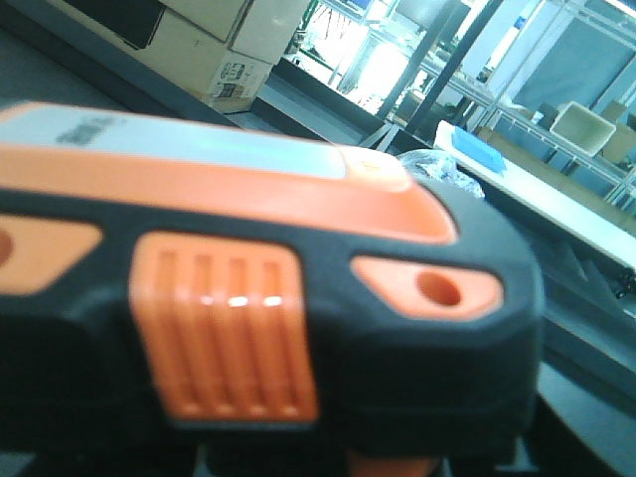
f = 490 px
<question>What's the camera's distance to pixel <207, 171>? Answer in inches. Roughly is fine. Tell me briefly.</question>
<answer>Estimated at 3 in.</answer>
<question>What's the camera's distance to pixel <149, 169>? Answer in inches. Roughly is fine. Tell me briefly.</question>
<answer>Estimated at 3 in.</answer>
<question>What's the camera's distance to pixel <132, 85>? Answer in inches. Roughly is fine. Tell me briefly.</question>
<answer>Estimated at 31 in.</answer>
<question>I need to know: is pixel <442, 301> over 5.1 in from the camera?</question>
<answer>no</answer>
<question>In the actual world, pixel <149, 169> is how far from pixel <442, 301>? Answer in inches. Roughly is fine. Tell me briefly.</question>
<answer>About 2 in.</answer>
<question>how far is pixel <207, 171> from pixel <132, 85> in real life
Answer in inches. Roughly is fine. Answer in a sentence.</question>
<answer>My estimate is 31 in.</answer>
